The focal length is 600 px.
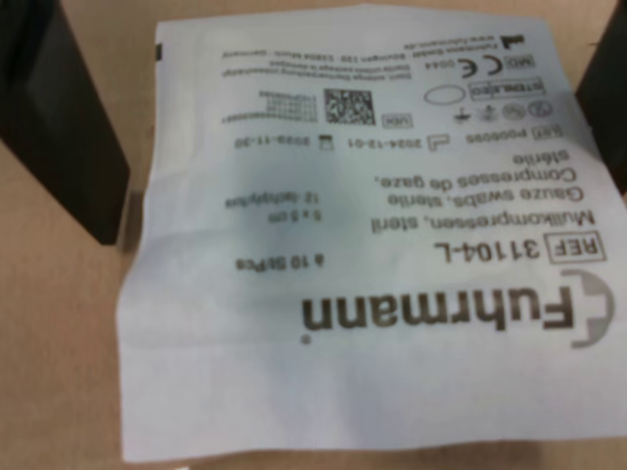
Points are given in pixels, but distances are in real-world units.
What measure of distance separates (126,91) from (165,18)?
24 mm

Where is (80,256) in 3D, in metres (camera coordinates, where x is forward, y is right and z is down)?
(0.118, -0.046, 0.004)

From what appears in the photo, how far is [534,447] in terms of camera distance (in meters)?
0.104

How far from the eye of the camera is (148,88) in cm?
13.8

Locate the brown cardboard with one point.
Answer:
(59,323)

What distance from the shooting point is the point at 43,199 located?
12.4 centimetres

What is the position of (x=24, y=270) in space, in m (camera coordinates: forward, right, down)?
(0.116, -0.056, 0.007)

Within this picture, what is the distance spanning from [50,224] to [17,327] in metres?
0.021

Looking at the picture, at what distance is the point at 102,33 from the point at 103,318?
73 millimetres

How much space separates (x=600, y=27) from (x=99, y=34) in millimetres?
123

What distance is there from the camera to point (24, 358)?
108mm

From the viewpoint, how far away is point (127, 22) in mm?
148

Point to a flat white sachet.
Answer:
[372,293]

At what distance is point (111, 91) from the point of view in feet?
0.449

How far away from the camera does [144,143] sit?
0.130m

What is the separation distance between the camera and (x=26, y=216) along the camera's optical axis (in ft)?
0.399
